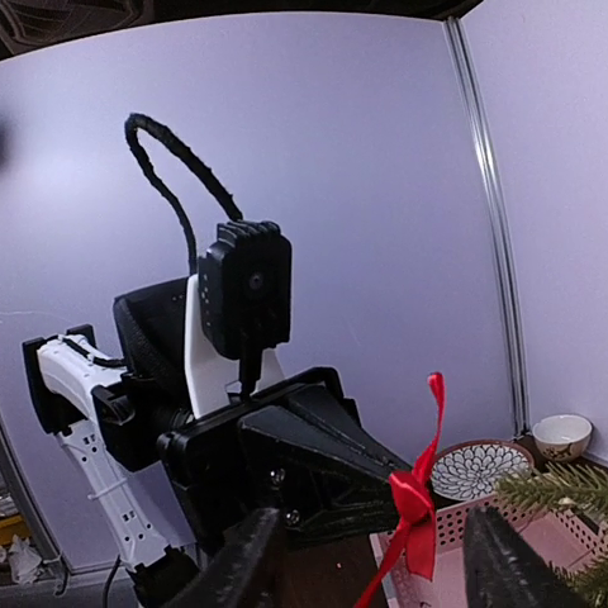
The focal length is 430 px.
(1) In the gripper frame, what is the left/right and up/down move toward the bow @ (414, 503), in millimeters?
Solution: 13 millimeters to the right; 23 millimeters down
